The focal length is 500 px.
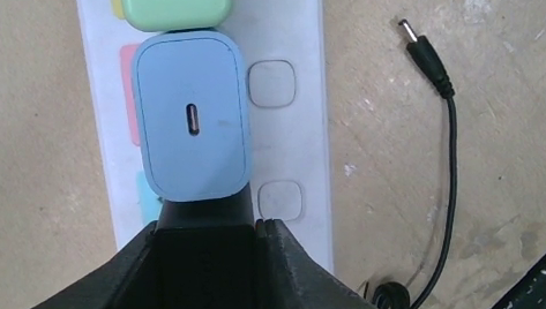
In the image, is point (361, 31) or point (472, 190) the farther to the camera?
point (472, 190)

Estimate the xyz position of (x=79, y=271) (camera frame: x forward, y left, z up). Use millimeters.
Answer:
(208, 83, -50)

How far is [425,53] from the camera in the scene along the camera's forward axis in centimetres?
19.3

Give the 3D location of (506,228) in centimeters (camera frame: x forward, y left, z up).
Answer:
(22.1, -10.1, -3.2)

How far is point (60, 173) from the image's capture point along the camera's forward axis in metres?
0.20

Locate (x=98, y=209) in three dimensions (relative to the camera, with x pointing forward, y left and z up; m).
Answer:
(0.201, 0.072, -0.023)

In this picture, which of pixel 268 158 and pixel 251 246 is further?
pixel 268 158

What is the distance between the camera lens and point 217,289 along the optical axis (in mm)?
136

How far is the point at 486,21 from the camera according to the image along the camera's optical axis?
0.638 ft

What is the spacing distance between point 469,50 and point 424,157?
4.6cm

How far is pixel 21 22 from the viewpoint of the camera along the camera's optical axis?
0.18 metres

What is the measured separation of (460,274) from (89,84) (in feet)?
0.58

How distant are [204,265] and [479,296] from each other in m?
0.15

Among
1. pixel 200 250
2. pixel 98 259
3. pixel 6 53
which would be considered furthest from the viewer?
pixel 98 259

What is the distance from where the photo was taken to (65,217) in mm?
201

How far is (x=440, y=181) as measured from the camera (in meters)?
0.21

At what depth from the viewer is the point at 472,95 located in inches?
7.97

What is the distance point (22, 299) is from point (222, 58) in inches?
6.01

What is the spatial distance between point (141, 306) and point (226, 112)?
2.15 inches

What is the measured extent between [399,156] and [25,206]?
155 millimetres

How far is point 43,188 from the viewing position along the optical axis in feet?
0.64

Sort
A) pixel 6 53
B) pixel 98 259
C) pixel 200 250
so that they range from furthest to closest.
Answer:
pixel 98 259
pixel 6 53
pixel 200 250

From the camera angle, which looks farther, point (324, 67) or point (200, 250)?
point (324, 67)
